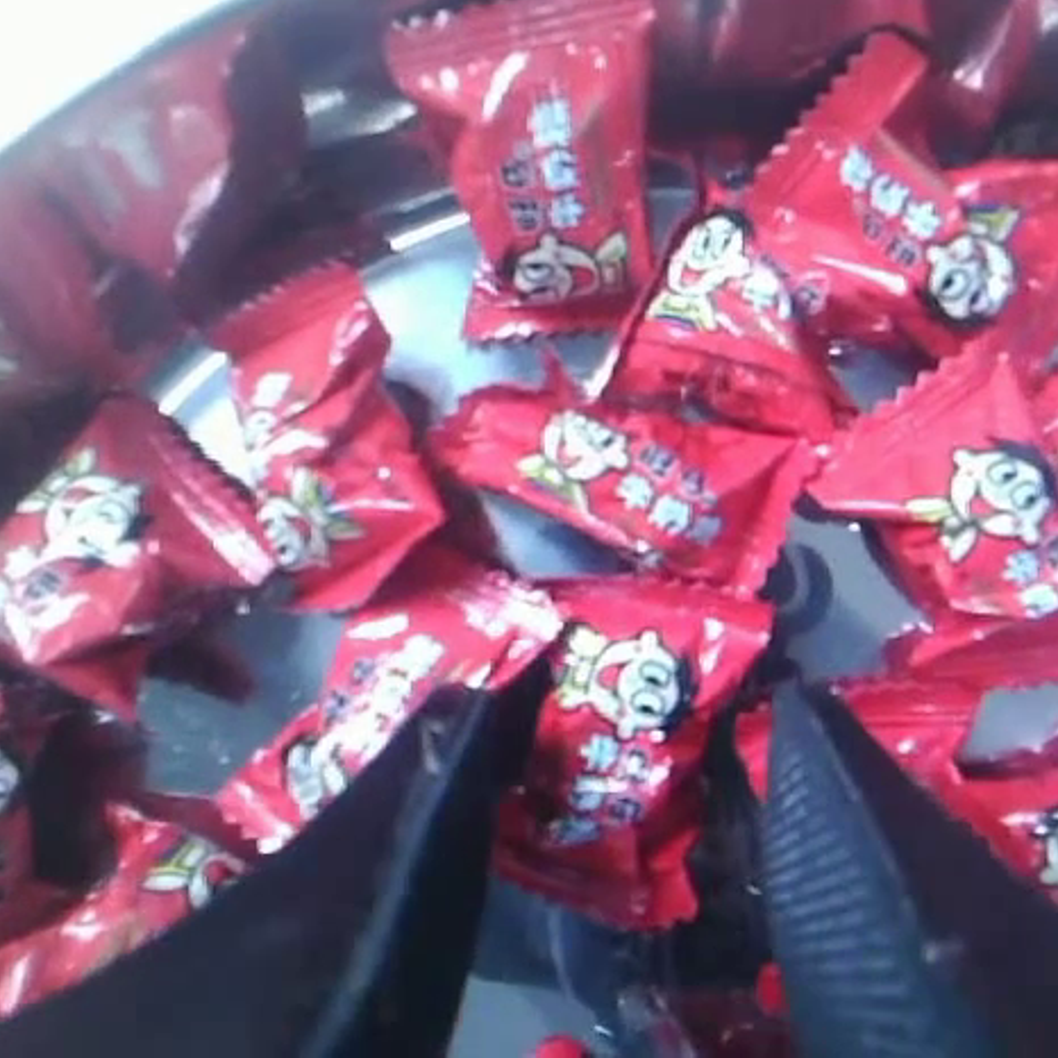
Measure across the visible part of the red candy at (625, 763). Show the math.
Real span ≈ 3.7 cm
Edge pixels: (590, 912), (667, 585)
Span in pixels = √((667 − 590)² + (912 − 585)²) = 336 px
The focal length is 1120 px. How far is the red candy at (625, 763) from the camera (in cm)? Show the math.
Distance = focal length × real span / span in pixels = 1120 × 3.7 / 336 = 12.3 cm
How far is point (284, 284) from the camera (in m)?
0.14
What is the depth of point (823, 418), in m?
0.13
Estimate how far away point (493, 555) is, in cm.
14.5
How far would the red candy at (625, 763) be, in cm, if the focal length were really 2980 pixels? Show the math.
Distance = focal length × real span / span in pixels = 2980 × 3.7 / 336 = 32.8 cm
